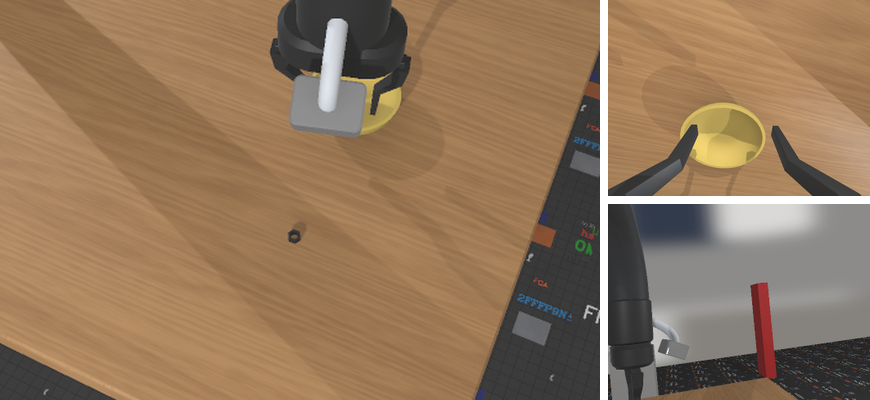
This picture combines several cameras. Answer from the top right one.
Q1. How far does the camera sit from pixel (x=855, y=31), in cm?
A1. 9.6 cm

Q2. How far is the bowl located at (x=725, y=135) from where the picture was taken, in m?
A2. 0.135 m

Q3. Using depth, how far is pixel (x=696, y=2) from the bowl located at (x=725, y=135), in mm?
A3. 125 mm

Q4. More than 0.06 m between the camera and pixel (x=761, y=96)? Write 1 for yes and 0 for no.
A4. 1

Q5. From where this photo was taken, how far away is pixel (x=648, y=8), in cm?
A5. 8.6 cm

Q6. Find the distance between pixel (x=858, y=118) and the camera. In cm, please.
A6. 13.5 cm

